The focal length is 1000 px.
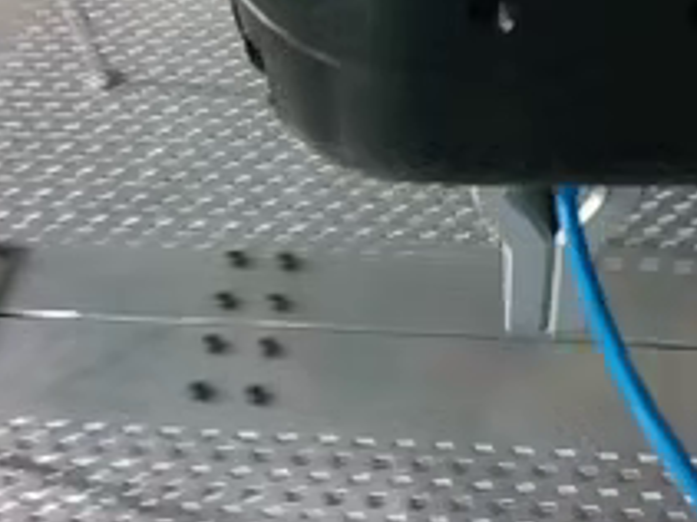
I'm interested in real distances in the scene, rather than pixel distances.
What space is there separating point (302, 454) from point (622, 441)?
160 mm

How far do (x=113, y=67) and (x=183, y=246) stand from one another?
181 mm

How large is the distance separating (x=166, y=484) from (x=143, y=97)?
0.970 feet

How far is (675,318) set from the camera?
0.531 m

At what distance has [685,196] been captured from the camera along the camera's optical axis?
58.9 cm

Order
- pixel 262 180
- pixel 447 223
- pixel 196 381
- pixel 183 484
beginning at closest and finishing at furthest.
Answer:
pixel 183 484, pixel 196 381, pixel 447 223, pixel 262 180

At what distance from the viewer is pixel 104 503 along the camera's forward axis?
0.506m

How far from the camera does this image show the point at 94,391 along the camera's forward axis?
0.549 m

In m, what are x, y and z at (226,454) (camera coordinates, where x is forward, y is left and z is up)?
(0.515, 0.060, -0.097)

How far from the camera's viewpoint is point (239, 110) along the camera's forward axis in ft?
2.235

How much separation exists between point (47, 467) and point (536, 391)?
248mm

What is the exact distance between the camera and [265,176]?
0.637m

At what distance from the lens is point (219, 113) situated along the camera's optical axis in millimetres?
680

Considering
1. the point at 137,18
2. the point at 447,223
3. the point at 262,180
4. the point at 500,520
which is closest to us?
the point at 500,520

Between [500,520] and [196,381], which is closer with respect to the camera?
[500,520]

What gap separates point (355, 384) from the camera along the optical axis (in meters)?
0.531

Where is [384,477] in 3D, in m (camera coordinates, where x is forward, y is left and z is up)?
(0.494, -0.018, -0.106)

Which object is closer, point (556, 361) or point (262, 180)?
point (556, 361)

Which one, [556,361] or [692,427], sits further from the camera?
[556,361]

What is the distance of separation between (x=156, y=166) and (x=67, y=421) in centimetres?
18.4

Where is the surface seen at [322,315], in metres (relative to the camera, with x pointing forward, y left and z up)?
(0.563, 0.014, -0.030)

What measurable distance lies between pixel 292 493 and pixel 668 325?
0.218 meters

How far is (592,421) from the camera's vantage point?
1.639ft
